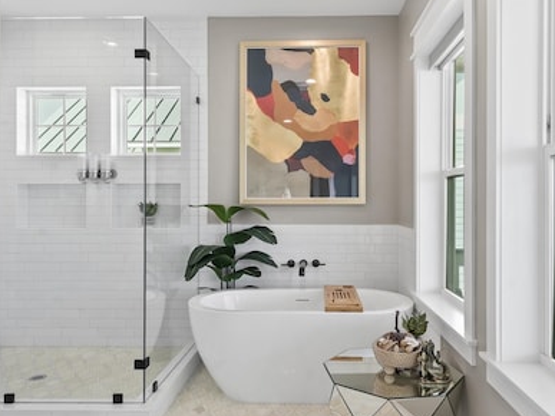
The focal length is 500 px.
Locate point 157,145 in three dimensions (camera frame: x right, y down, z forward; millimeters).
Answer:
(-711, -372, 3039)

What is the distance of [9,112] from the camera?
9.41 feet

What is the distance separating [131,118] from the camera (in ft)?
9.52

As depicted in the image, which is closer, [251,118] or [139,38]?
[139,38]

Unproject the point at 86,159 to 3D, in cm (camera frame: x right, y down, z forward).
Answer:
(-110, -28, 298)

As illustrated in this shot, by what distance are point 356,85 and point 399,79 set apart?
0.32m

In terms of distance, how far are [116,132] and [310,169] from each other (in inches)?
56.0

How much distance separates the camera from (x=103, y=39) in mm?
2809

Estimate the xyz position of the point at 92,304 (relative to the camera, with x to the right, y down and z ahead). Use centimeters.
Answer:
(-102, 54, 288)

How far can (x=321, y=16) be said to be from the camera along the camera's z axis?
371cm

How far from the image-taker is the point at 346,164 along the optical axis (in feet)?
12.2

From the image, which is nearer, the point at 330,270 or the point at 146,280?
the point at 146,280

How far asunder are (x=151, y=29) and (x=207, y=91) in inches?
38.7

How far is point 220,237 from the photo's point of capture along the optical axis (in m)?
3.83

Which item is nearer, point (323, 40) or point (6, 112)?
point (6, 112)

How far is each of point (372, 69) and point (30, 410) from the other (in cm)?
303

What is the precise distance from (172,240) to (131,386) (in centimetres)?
92

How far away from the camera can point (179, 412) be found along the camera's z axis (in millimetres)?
2775

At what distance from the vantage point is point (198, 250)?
3.58 meters

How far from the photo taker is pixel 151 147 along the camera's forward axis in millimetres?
2980

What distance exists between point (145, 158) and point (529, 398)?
89.4 inches
